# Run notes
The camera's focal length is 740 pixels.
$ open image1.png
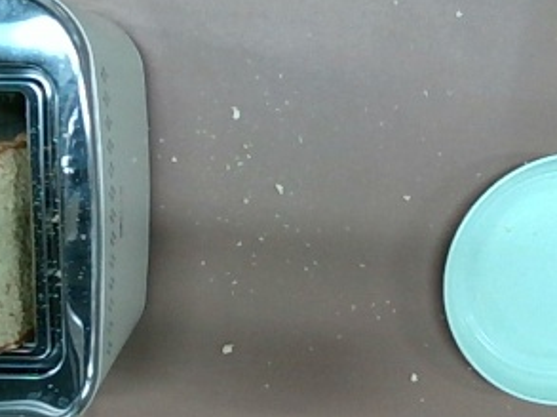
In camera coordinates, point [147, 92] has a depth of 21.8 inches.
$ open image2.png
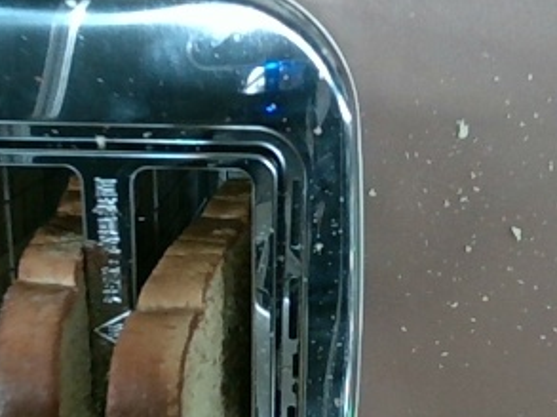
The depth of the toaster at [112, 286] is 8.9 inches.
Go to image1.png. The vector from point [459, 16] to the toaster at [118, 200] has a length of 11.4 inches.
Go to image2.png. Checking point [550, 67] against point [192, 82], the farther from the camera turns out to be point [550, 67].
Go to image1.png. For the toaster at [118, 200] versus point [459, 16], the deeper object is point [459, 16].
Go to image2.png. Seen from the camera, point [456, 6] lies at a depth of 14.8 inches.
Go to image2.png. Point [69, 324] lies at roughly 8.0 inches from the camera.
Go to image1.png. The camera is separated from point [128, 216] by 18.6 inches.
